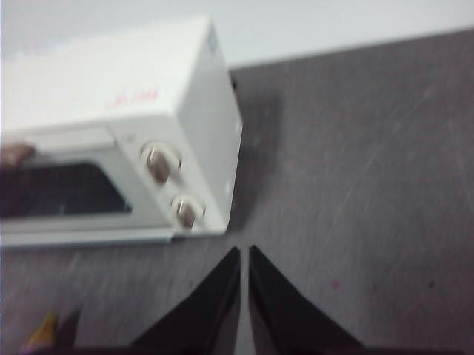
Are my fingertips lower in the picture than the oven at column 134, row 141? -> Yes
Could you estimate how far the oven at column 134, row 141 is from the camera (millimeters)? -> Around 289 millimetres
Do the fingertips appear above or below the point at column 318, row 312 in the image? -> Above
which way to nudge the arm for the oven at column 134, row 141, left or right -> Left
